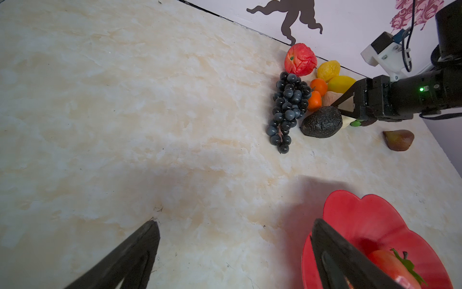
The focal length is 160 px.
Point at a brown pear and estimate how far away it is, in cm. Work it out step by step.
Pixel: (400, 137)
Edges: (398, 130), (400, 151)
Span in the image = sqrt((400 - 398)^2 + (151 - 130)^2) = 21 px
Physical span: about 4.9 cm
Depth = focal length * physical span / span in the image = 160 * 4.9 / 21 = 37.3 cm
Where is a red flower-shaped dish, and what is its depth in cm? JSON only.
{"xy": [366, 220], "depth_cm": 25.5}
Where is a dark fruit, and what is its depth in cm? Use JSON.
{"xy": [275, 139], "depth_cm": 28.7}
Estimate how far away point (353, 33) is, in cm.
51.9
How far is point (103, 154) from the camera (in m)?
0.20
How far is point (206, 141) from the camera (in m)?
0.26
